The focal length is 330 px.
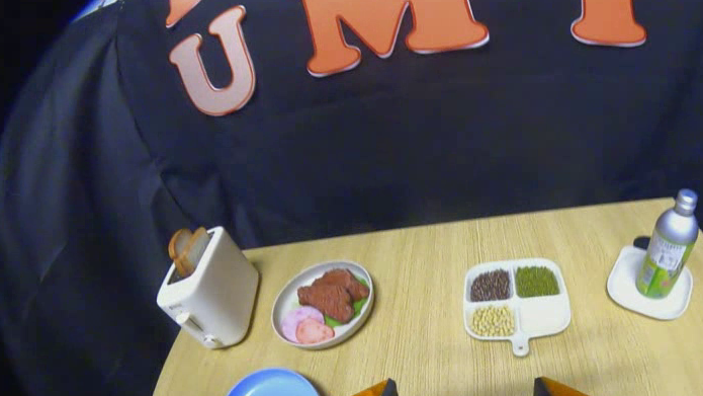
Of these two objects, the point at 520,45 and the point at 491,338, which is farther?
the point at 520,45

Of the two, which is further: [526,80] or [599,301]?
[526,80]

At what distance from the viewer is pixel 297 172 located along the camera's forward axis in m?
0.836

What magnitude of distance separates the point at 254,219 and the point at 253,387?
2.100 ft

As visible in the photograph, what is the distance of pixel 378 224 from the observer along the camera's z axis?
0.844 metres

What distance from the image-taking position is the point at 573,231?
50.6 cm

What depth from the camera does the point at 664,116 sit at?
16.60 inches

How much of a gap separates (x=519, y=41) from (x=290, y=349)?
734 mm

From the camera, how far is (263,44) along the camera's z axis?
646 millimetres

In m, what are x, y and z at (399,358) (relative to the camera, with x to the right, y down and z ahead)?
(0.056, 0.262, 0.424)

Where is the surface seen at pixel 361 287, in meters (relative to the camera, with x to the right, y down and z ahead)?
(0.013, 0.176, 0.564)

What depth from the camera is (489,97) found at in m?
0.560

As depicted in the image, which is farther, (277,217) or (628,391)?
(277,217)

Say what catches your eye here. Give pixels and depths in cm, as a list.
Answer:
- wooden table (437, 348): 41.2 cm
- silver bottle (669, 257): 25.9 cm
- white toaster (209, 287): 54.3 cm

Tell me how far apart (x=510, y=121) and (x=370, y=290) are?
0.442 m

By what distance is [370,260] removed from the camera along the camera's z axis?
25.84 inches

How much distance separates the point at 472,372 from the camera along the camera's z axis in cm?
35.3

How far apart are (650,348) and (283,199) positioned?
895mm
